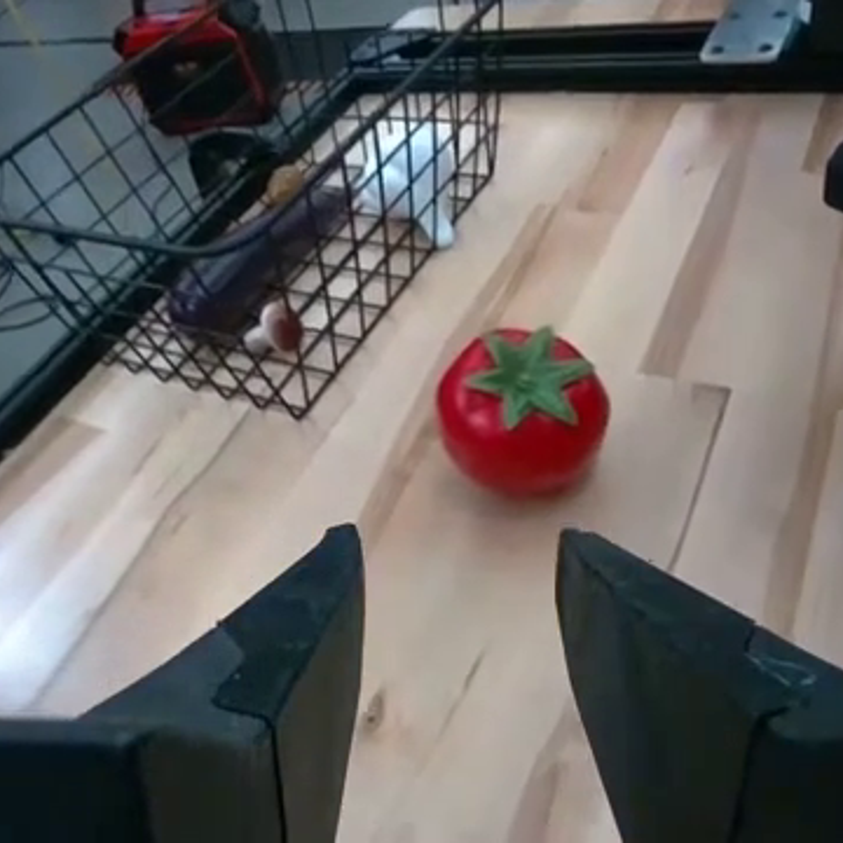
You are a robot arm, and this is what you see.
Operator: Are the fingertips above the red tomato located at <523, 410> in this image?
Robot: Nope
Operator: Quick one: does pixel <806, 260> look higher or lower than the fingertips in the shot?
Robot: Higher
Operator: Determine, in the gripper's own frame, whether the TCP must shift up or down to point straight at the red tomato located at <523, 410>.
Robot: Down
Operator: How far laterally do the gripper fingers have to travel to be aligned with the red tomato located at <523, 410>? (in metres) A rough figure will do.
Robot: Right 0.04 m
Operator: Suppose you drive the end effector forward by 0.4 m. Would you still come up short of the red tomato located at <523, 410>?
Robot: Nope
